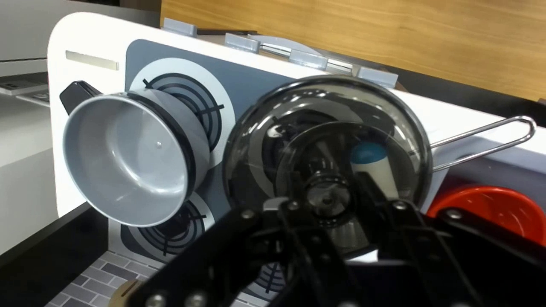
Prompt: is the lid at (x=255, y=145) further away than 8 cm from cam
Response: Yes.

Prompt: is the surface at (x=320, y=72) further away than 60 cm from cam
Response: No.

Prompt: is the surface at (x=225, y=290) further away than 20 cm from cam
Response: No.

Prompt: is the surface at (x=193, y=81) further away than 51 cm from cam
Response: No.

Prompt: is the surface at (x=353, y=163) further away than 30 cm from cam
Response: No.

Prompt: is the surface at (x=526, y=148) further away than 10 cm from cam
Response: Yes.

